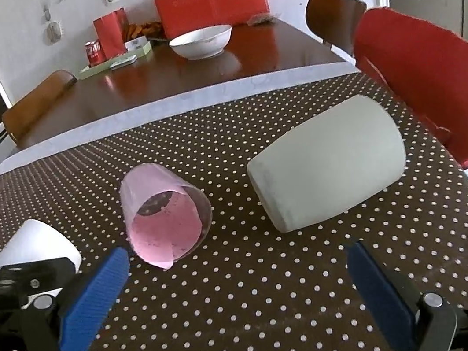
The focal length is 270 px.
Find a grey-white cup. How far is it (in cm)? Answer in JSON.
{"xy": [328, 178], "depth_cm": 17.0}
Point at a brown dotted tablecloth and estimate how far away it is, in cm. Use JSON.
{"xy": [280, 336], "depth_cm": 14.9}
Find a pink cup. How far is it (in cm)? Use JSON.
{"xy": [165, 217], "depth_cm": 23.7}
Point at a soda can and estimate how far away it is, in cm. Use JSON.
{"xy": [95, 52], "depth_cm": 93.9}
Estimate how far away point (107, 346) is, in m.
0.158
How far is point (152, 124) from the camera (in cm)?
41.2
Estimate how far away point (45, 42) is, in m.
1.017
